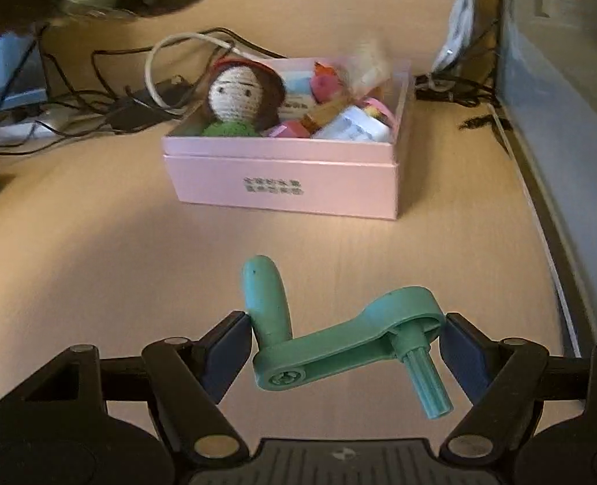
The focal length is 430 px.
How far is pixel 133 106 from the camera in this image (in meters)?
0.51

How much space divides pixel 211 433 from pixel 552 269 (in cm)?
24.3

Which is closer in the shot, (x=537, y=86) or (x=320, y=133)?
(x=537, y=86)

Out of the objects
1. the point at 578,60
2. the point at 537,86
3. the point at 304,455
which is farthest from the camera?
the point at 537,86

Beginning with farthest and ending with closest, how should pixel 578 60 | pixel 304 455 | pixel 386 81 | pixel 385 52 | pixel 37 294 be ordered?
pixel 385 52, pixel 386 81, pixel 37 294, pixel 578 60, pixel 304 455

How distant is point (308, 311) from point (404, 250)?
82 mm

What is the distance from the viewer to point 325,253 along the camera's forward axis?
1.006ft

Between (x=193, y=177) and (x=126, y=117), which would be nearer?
(x=193, y=177)

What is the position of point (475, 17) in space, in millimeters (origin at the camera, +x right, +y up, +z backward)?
(187, 244, -391)

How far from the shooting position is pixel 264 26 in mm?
478

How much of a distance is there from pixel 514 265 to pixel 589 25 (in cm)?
16.7

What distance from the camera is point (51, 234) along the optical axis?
37.5cm

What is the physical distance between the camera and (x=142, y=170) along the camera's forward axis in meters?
0.44

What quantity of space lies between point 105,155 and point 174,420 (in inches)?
19.15

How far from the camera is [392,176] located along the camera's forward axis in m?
0.29

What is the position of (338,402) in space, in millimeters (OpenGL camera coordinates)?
(20, -86, -219)

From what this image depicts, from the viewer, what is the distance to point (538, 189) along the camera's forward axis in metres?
0.27

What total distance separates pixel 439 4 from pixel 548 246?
0.32 metres

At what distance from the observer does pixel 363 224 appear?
1.066 feet

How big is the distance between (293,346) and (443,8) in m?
0.45

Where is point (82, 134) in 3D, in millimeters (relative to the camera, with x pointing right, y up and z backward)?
(-306, 146, -536)

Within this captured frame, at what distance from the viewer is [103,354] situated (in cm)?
26.0

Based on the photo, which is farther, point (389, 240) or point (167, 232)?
point (167, 232)
